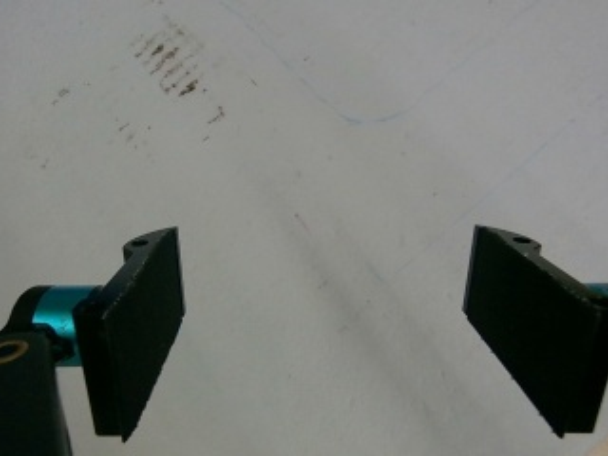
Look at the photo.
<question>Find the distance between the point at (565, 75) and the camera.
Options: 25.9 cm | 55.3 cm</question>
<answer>25.9 cm</answer>
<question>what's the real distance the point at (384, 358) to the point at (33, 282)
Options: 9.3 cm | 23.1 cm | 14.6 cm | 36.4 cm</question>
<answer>23.1 cm</answer>
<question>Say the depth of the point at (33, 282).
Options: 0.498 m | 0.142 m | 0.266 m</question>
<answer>0.266 m</answer>
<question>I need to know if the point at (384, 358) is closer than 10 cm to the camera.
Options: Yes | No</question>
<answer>No</answer>
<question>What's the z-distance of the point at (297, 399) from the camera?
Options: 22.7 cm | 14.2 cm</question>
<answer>22.7 cm</answer>
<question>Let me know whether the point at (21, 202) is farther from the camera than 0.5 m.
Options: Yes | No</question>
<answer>No</answer>
